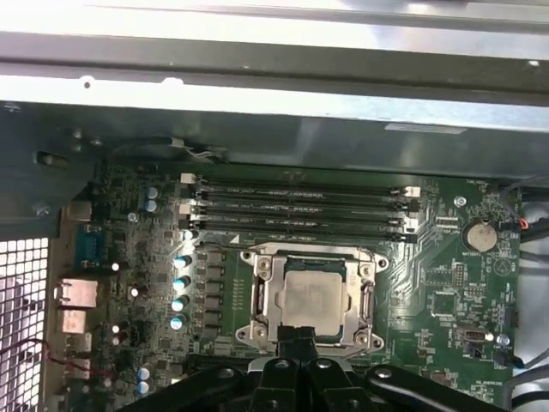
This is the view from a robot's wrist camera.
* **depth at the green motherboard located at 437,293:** 235 mm
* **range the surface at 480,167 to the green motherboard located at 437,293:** 91 mm
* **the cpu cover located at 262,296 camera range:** 232 mm
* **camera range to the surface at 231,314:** 236 mm
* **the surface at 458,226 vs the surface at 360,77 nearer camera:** The surface at 360,77
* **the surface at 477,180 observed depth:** 233 mm
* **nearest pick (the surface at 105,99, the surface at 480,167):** The surface at 105,99
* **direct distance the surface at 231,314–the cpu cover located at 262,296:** 26 mm
